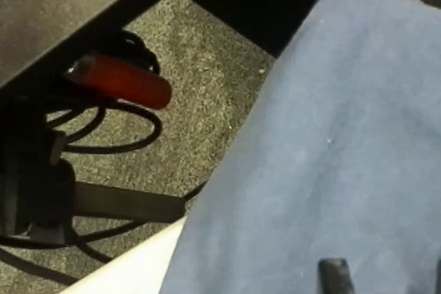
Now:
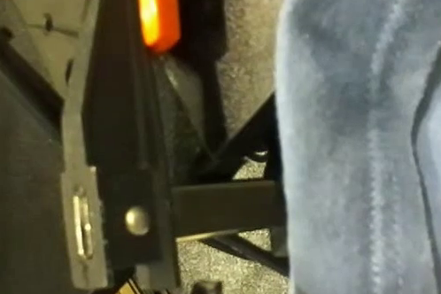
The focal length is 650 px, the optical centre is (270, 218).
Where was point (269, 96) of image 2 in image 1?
out of view
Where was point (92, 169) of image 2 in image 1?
out of view
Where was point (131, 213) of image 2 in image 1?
out of view
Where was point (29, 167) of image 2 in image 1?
out of view
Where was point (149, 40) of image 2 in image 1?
out of view
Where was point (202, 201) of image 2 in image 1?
out of view
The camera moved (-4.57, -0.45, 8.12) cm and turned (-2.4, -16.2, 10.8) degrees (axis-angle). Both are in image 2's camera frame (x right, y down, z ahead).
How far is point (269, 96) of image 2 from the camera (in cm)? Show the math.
In image 1: out of view, so can't triangulate
Depth ≈ 19.1 cm
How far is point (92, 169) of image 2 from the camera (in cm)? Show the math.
In image 1: out of view, so can't triangulate
Depth ≈ 17.4 cm
